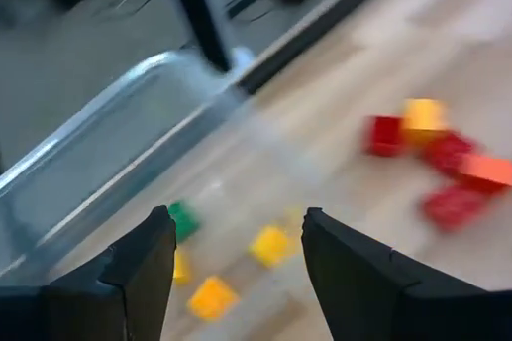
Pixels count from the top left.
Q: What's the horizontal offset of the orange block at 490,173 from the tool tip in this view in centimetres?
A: The lateral shift required before the jaws line up with the orange block at 490,173 is 20.7 cm to the right.
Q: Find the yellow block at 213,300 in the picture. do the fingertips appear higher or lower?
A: The fingertips are higher in the picture.
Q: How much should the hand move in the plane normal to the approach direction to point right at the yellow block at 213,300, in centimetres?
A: To center the yellow block at 213,300 on the tool axis, the gripper moves 0.8 cm to the left and 14.9 cm down.
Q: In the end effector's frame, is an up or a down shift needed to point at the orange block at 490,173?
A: For pointing at the orange block at 490,173, the required vertical shift in the gripper frame is down.
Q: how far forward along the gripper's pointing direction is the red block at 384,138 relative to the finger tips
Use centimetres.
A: The axial distance from the jaws to the red block at 384,138 is 18.9 cm.
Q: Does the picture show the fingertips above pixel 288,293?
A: Yes.
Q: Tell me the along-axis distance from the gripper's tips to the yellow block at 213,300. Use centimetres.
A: The forward distance from the fingertips along the tool axis to the yellow block at 213,300 is 12.4 cm.
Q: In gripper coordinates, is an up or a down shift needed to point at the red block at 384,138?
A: In the gripper frame, the vertical direction toward the red block at 384,138 is down.
